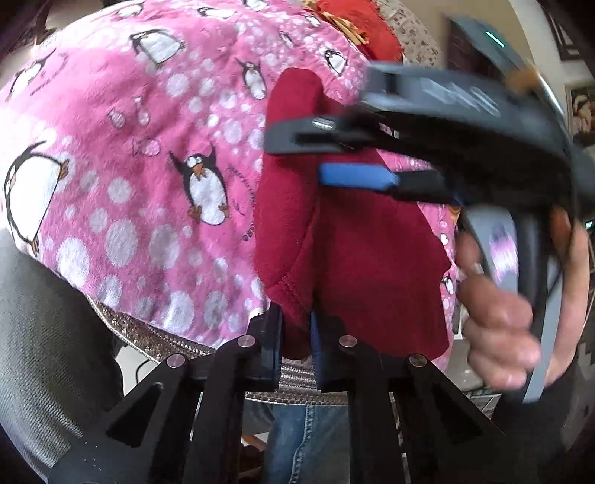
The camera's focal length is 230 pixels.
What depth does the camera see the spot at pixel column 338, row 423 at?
Estimated at 21.6 centimeters.

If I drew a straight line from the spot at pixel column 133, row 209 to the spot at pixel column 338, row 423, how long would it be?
Around 29.9 centimeters.

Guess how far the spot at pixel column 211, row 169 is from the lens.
I'd say 14.0 centimeters.

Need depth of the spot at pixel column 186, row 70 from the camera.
About 12.5 centimeters.

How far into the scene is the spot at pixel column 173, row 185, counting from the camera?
About 11.6 centimeters from the camera.

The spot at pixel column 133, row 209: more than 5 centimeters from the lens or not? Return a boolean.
True

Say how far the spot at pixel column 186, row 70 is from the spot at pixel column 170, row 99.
approx 3.8 centimeters

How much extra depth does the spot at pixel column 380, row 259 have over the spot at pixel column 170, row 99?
The spot at pixel column 380, row 259 is farther by 9.3 centimeters.

